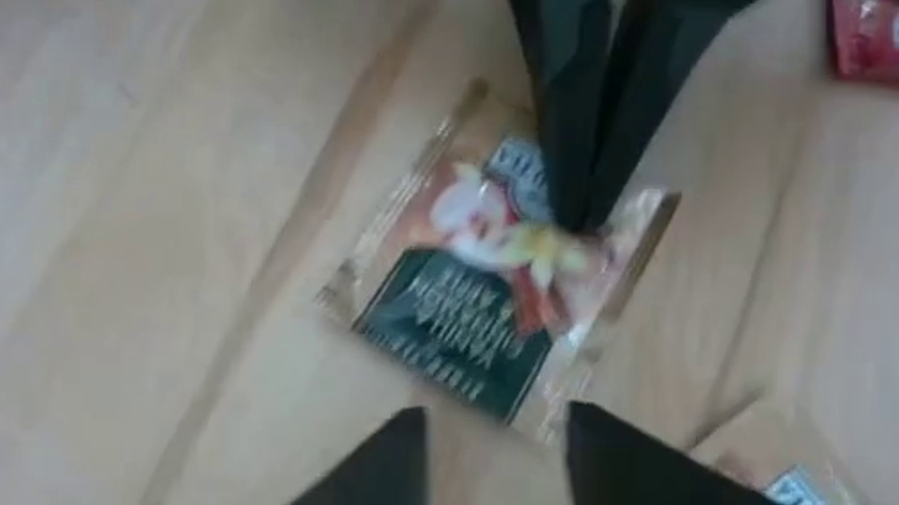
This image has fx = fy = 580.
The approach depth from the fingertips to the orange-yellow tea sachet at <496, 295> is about 4.4 cm.
